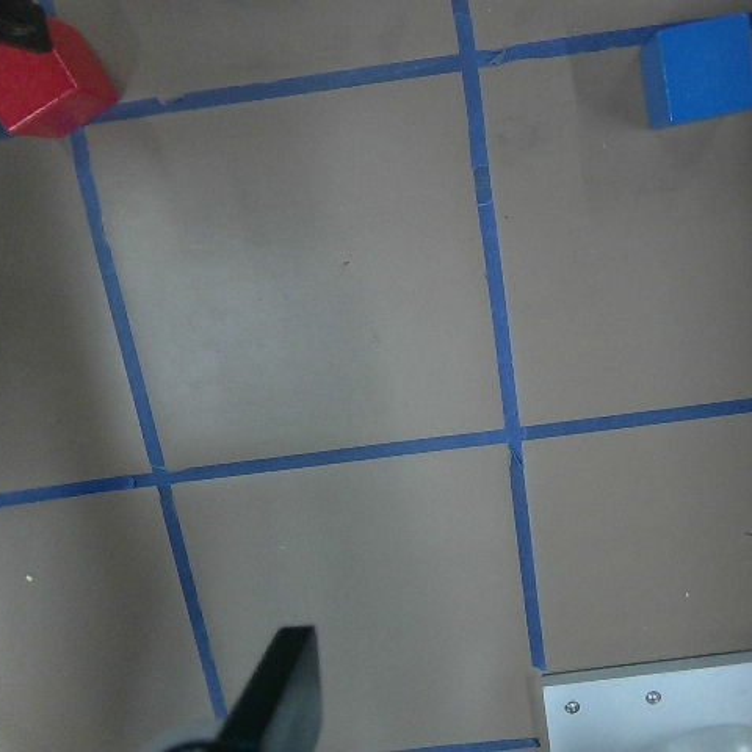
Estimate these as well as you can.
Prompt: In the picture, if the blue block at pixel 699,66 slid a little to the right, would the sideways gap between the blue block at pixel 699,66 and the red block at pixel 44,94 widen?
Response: yes

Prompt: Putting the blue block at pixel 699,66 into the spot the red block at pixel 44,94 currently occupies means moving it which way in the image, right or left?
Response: left

